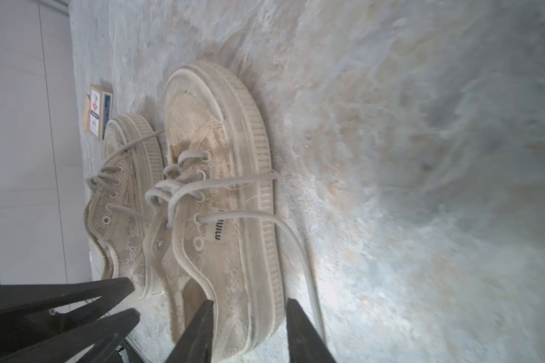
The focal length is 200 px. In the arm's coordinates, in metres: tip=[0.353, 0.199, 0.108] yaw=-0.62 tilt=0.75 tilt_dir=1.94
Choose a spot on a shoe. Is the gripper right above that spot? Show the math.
Shoe: at (216, 194)
Where the gripper would land: (321, 250)
Offset right in the picture ≈ -0.061 m
Offset up in the picture ≈ 0.045 m
Picture right, in the arm's axes = (cos(yaw), sin(yaw)) = (cos(-0.62), sin(-0.62)) = (0.814, -0.581)
Picture up, in the arm's axes = (-sin(yaw), cos(yaw)) = (0.581, 0.814)
Move = offset right × picture right + offset up × picture up = -0.061 × (0.814, -0.581) + 0.045 × (0.581, 0.814) = (-0.024, 0.072) m
Target = tip + move = (0.353, 0.199) + (-0.024, 0.072) = (0.329, 0.271) m
Distance to move = √((-0.024)² + 0.072²) = 0.076 m
Lined up (within 0.02 m)? 0.076 ≥ 0.02, so no
